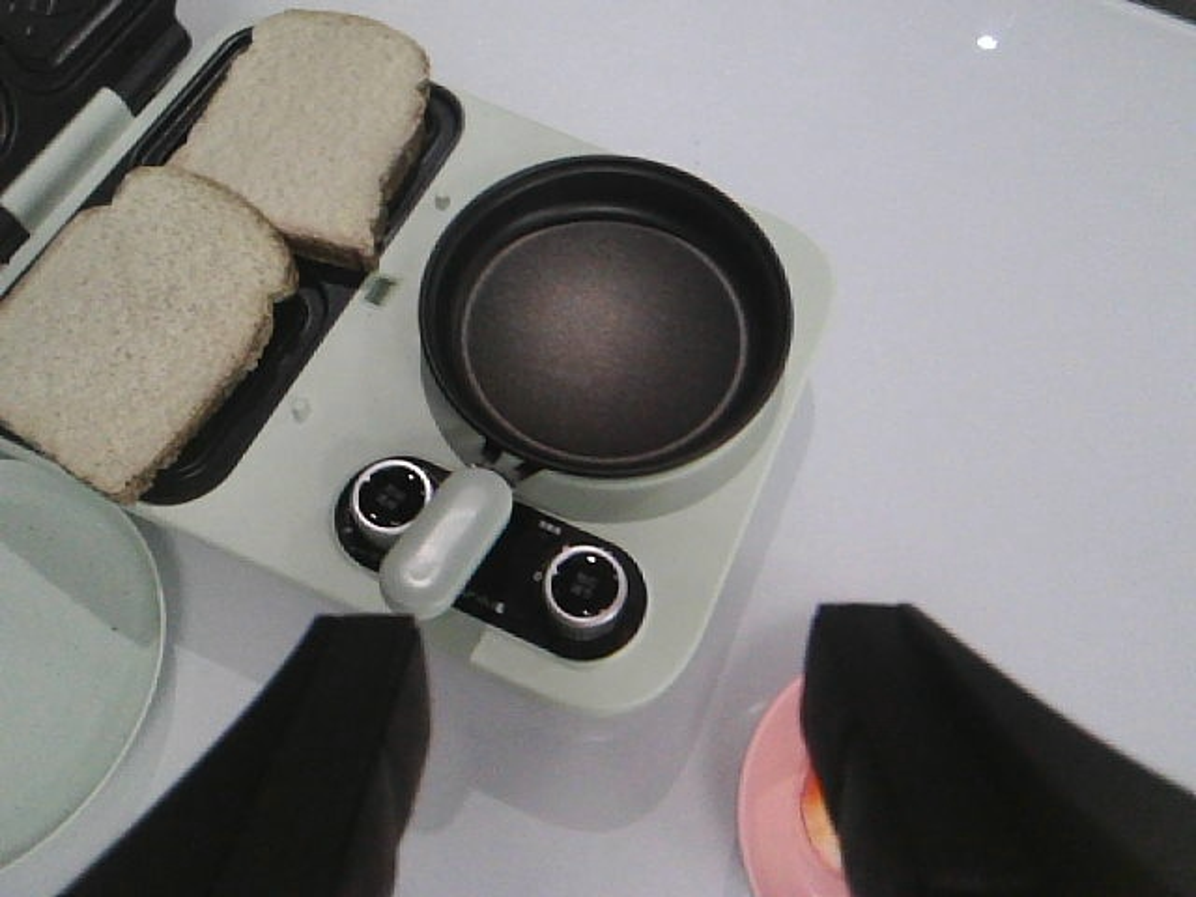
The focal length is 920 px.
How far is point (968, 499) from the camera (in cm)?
46.1
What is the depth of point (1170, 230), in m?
0.540
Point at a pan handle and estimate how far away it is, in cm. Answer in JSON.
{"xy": [430, 565], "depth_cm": 33.0}
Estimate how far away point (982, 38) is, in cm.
59.5
